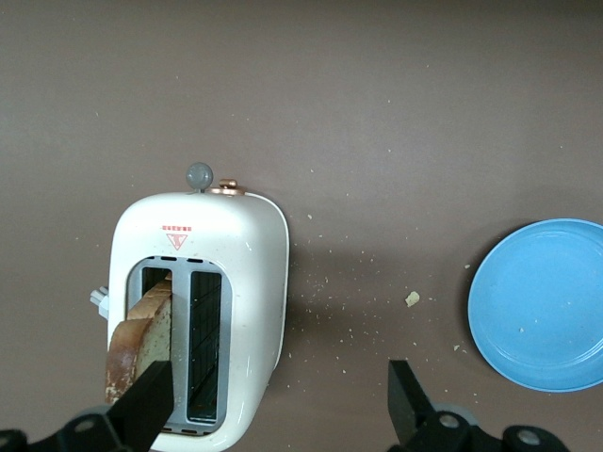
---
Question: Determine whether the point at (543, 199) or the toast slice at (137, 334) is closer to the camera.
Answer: toast slice at (137, 334)

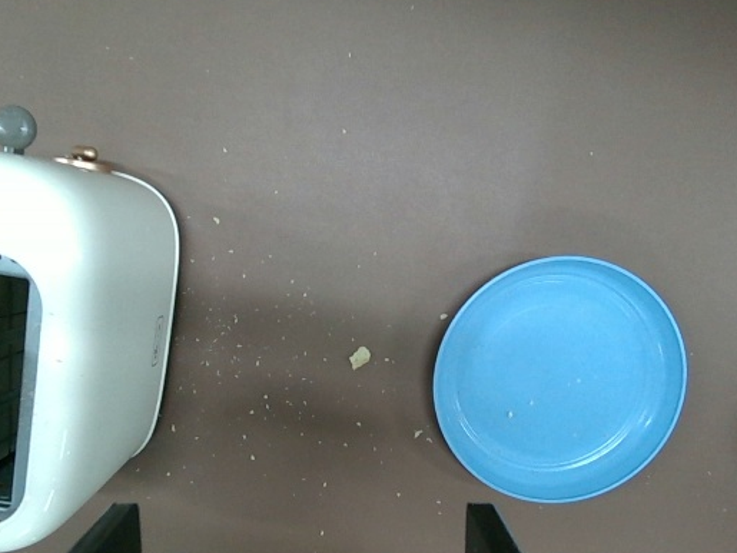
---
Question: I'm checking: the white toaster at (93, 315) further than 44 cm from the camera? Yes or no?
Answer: no

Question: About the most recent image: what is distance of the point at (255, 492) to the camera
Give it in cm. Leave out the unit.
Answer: 45.7

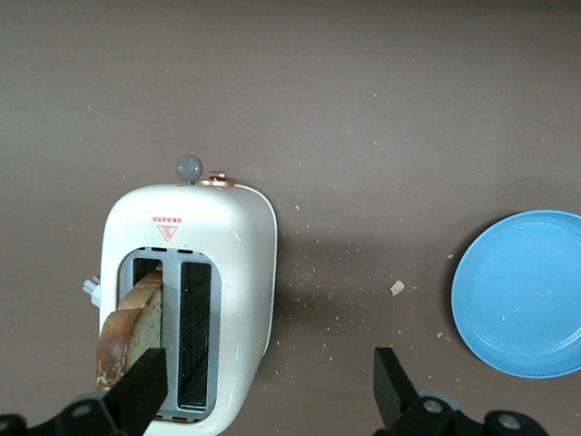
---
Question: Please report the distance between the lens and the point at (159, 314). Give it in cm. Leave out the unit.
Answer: 29.3

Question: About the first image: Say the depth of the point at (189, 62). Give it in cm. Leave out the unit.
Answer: 43.9

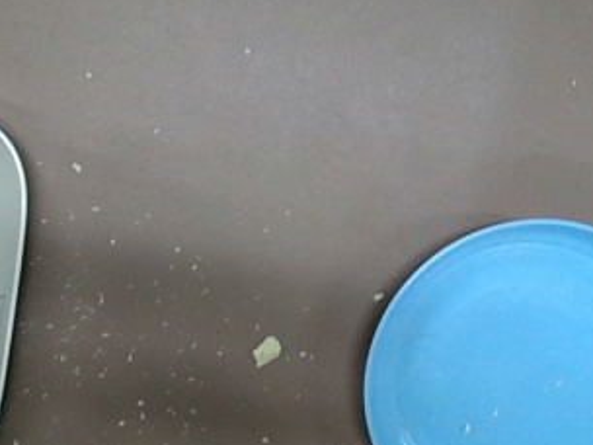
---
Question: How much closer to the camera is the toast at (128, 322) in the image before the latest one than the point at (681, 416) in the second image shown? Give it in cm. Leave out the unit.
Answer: 22.5

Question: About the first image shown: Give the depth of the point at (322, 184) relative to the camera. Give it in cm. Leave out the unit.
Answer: 43.9

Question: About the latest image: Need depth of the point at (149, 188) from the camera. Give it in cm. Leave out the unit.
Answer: 44.9

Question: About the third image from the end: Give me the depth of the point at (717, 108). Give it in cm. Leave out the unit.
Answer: 45.0

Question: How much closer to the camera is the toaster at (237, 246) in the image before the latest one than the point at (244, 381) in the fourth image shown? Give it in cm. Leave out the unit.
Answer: 17.9

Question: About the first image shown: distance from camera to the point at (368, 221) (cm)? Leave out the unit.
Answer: 43.8

